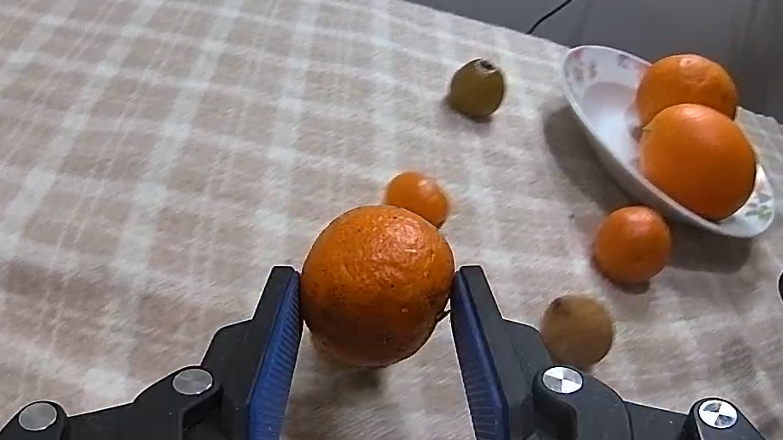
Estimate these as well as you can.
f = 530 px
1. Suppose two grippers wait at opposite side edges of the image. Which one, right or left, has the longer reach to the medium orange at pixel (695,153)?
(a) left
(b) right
(a) left
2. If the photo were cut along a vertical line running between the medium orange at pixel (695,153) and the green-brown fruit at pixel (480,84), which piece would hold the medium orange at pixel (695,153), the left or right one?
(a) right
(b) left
(a) right
